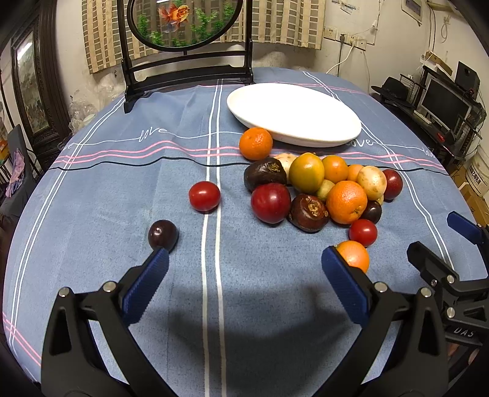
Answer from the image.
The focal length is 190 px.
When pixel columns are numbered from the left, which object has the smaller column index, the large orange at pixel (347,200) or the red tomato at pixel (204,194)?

The red tomato

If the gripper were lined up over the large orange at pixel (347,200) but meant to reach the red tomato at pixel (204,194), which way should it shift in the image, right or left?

Left

